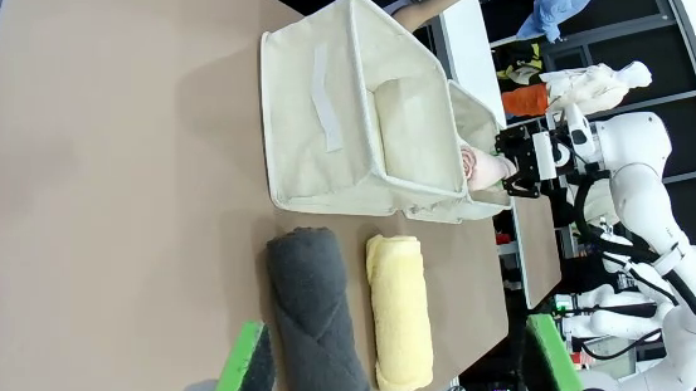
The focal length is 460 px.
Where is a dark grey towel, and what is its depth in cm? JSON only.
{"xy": [330, 387], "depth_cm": 40.9}
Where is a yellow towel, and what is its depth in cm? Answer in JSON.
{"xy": [397, 280], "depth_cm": 59.0}
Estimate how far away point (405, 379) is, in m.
0.56
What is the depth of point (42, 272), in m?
0.25
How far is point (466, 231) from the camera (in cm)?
102.0
